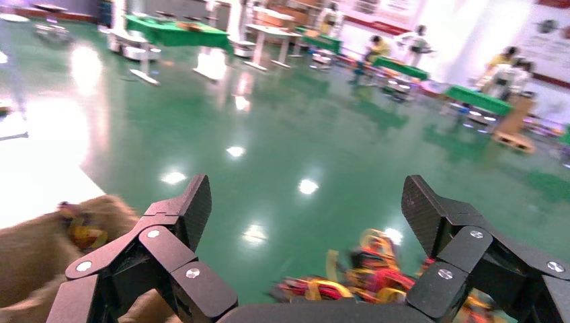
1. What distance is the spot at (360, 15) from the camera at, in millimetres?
5111 mm
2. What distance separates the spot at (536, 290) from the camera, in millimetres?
83 mm
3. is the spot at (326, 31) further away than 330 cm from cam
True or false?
true
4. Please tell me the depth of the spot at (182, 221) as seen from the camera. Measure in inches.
4.4 in
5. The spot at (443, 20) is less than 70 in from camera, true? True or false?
false
